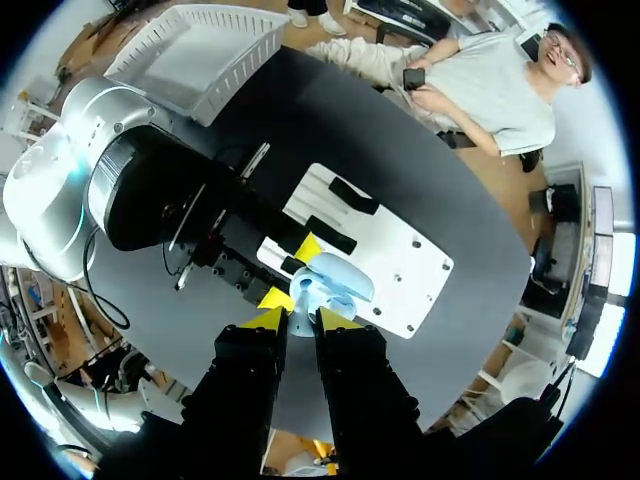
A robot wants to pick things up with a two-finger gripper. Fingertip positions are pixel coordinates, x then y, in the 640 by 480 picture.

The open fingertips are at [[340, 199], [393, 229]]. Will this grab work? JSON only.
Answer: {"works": false, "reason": "slips"}

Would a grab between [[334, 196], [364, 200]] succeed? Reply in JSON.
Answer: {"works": false, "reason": "too_narrow"}

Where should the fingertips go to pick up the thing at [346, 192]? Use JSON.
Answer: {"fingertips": [[341, 210], [357, 186]]}

